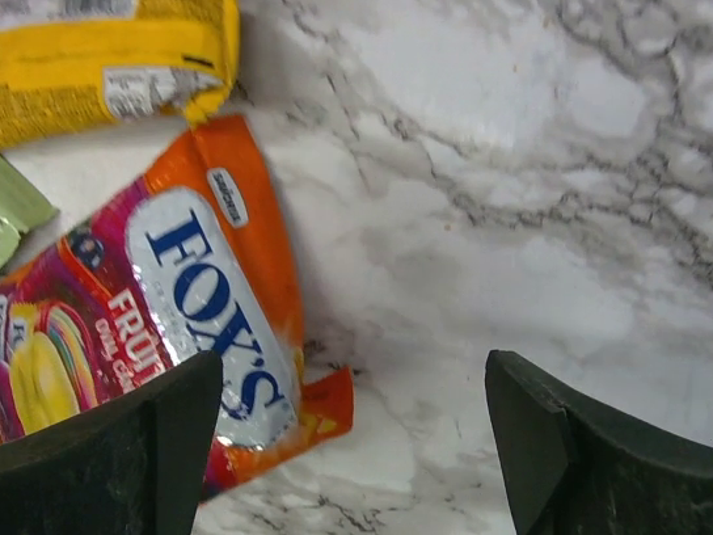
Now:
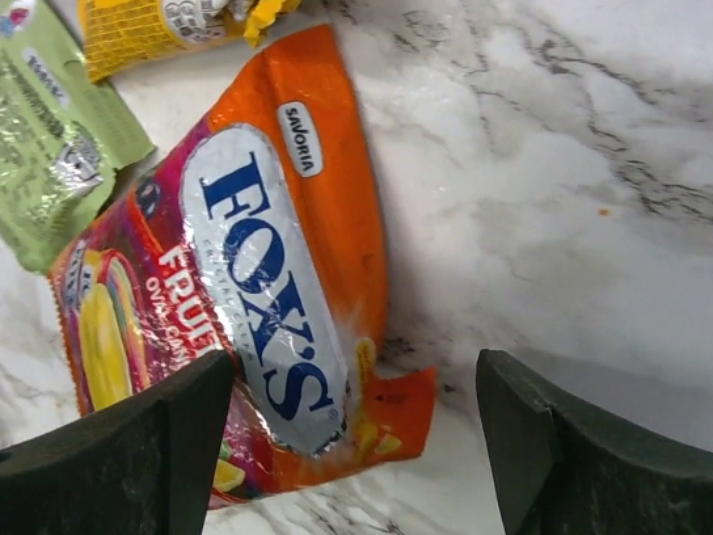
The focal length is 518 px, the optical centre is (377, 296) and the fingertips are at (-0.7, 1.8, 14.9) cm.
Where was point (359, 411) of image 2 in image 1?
[300, 403]
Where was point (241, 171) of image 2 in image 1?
[184, 224]
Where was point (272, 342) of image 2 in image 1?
[224, 359]
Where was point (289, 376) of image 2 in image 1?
[243, 383]
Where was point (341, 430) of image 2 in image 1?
[290, 420]
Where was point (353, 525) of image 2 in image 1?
[287, 511]
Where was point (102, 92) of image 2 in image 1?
out of view
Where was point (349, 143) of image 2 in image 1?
[263, 197]
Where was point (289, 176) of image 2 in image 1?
[224, 227]
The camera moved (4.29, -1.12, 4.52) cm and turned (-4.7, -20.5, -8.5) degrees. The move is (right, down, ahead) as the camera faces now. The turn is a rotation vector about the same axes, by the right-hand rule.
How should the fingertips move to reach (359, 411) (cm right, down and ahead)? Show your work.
Match in image 1: (300, 403)
Lens distortion: small
Corrected for the turn = (300, 403) rotated by (4.7, 20.5, 8.5) degrees = (475, 361)
Parallax in x = 475 - 359 = 116 px
Pixels from centre = 475 - 377 = 98 px
Depth = (focal length × move right - pixels from centre × move ahead) / parallax = (518 × 4.29 - 98 × 4.52) / 116 = (2222.22 - 442.96) / 116 = 1779.26 / 116 = 15.3 cm
Right of the camera = (x - centre x) × depth / focal length = (359 - 377) × 15.3 / 518 = -0.5 cm
Down from the camera = (y - centre y) × depth / focal length = (411 - 296) × 15.3 / 518 = 3.4 cm
Offset = (right, down, depth) - fingertips = (-0.5, 3.4, 15.3) - (-0.7, 1.8, 14.9) = (0.2, 1.6, 0.4) cm
Between the fingers? maybe
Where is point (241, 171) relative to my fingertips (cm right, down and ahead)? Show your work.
Match in image 1: (184, 224)
Lens distortion: small
Corrected for the turn = (184, 224) rotated by (4.7, 20.5, 8.5) degrees = (391, 172)
Parallax in x = 391 - 241 = 150 px
Pixels from centre = 391 - 377 = 14 px
Depth = (focal length × move right - pixels from centre × move ahead) / parallax = (518 × 4.29 - 14 × 4.52) / 150 = (2222.22 - 63.28) / 150 = 2158.94 / 150 = 14.4 cm
Right of the camera = (x - centre x) × depth / focal length = (241 - 377) × 14.4 / 518 = -3.8 cm
Down from the camera = (y - centre y) × depth / focal length = (171 - 296) × 14.4 / 518 = -3.5 cm
Offset = (right, down, depth) - fingertips = (-3.8, -3.5, 14.4) - (-0.7, 1.8, 14.9) = (-3.1, -5.3, -0.5) cm
Between the fingers? no
